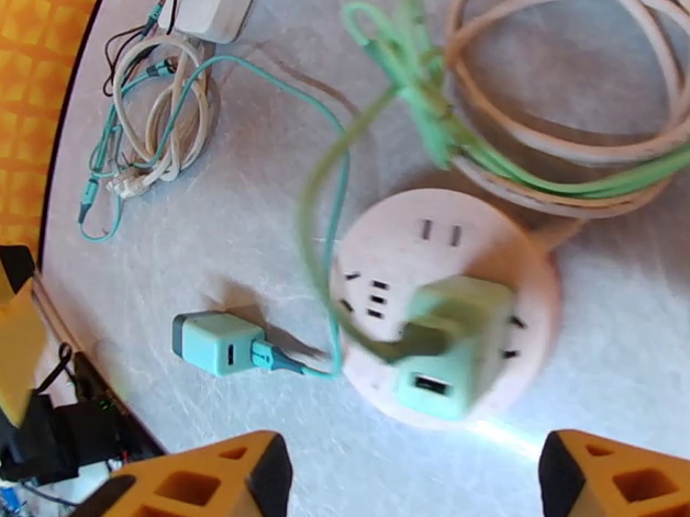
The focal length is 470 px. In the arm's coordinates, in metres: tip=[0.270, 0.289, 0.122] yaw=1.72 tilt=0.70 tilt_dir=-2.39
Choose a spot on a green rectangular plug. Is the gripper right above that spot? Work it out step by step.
Green rectangular plug: pixel (443, 385)
Spot straight below the gripper: (495, 376)
Error right in the image ≈ -0.013 m
Error up in the image ≈ -0.001 m
Image right, in the arm's axes = (cos(yaw), sin(yaw)) = (cos(1.72), sin(1.72)) = (-0.149, 0.989)
Image up, in the arm's axes = (-sin(yaw), cos(yaw)) = (-0.989, -0.149)
Move = error right * image right + error up * image up = -0.013 * (-0.149, 0.989) + (-0.001) * (-0.989, -0.149) = (0.003, -0.013) m
Target = tip + move = (0.270, 0.289) + (0.003, -0.013) = (0.273, 0.276) m
Distance to move = sqrt(0.003^2 + (-0.013)^2) = 0.013 m
Lined up (within 0.02 m)? 0.013 < 0.02, so yes
